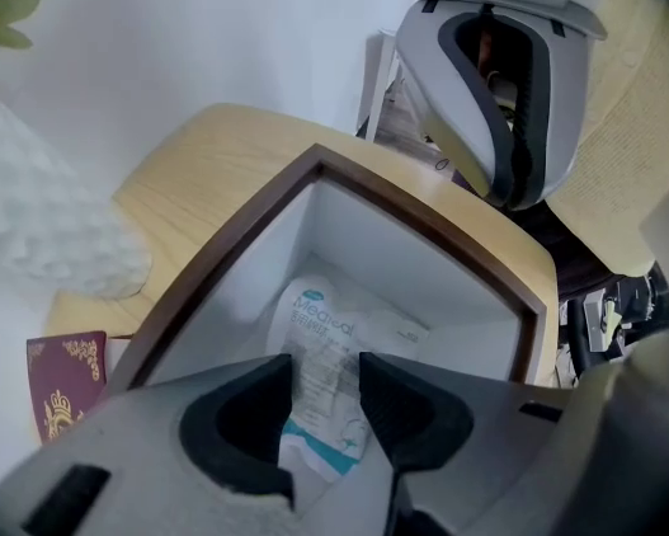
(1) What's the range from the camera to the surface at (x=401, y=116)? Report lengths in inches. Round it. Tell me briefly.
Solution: That's 56 inches.
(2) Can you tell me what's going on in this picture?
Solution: A gripper with black-padded jaws is held over an open, dark-rimmed box with a white inside that holds a white and teal packet, on a light wooden surface, with another gripper nearby.
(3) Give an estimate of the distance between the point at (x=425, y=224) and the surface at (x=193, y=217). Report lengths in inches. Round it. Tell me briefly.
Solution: That's roughly 7 inches.
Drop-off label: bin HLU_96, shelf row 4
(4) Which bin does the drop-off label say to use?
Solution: HLU_96
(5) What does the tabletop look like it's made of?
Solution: It looks like pale wood or a wood-effect laminate.
